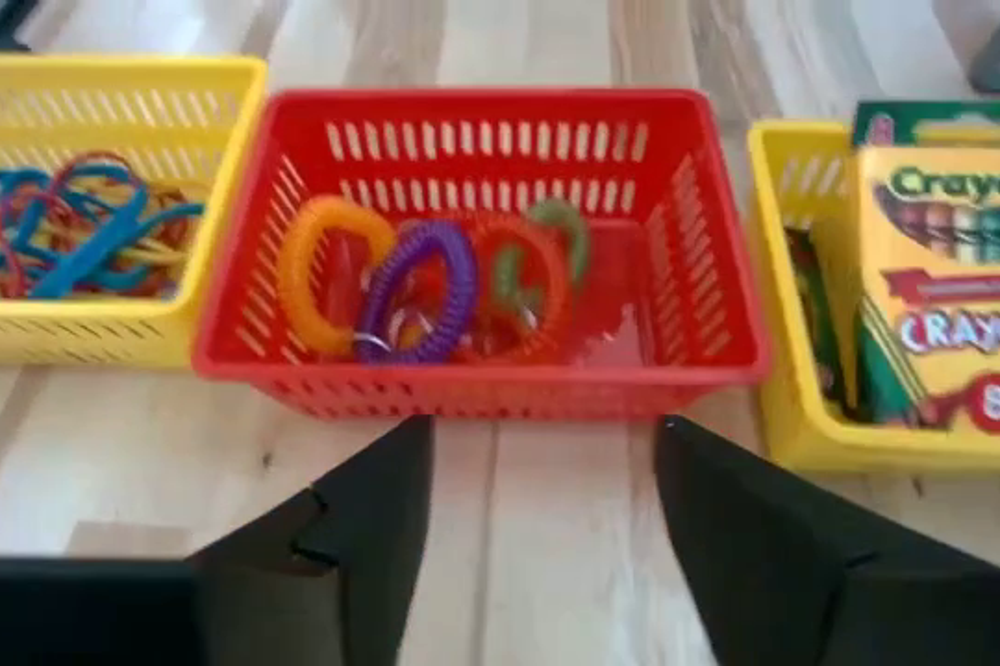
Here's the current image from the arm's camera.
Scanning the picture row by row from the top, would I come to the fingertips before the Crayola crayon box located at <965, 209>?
no
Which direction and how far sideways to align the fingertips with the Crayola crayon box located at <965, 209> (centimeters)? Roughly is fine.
14 right
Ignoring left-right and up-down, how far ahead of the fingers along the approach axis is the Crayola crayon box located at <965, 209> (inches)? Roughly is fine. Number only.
3
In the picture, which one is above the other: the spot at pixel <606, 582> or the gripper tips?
the gripper tips
